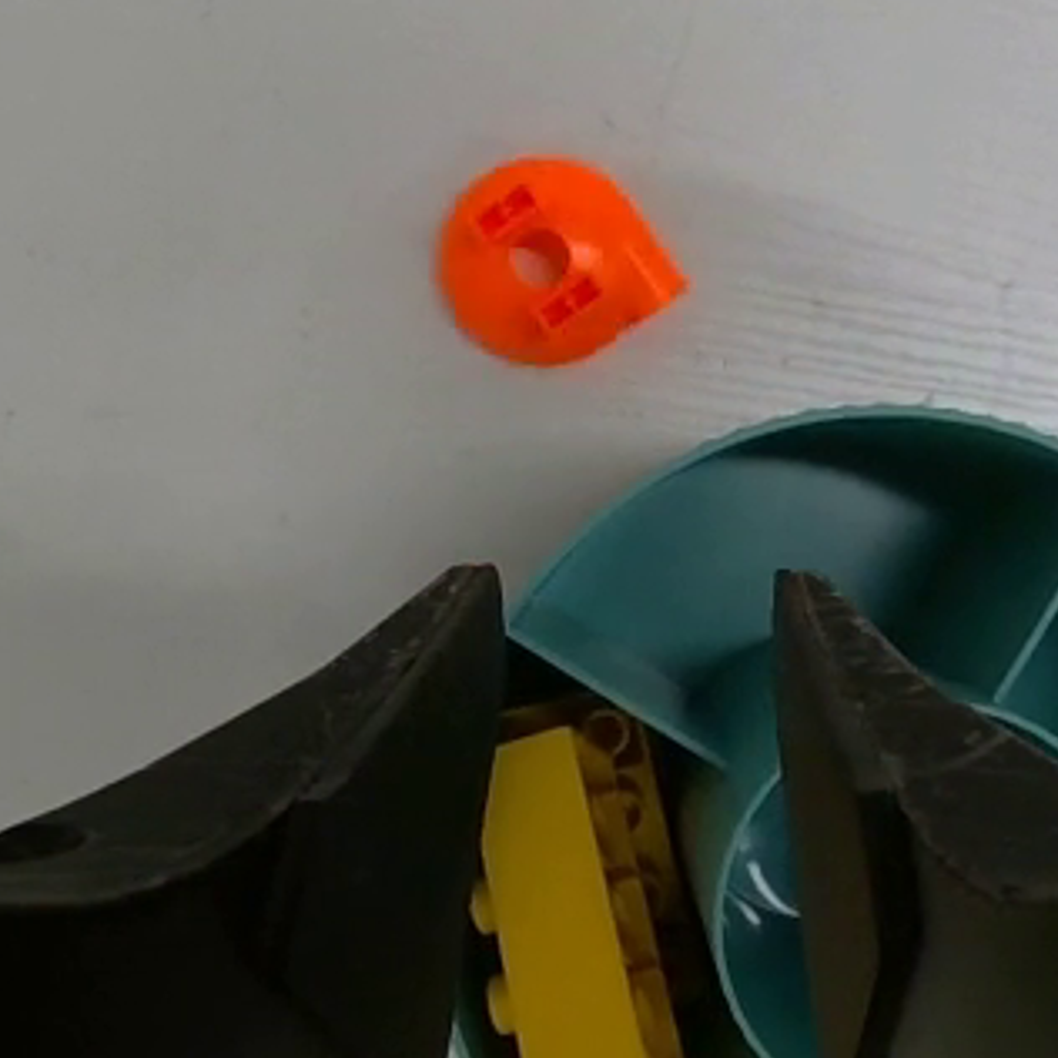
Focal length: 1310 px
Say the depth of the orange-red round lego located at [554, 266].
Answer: Estimated at 11.6 inches.
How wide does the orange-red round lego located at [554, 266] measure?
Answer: I'd put it at 1.9 inches.
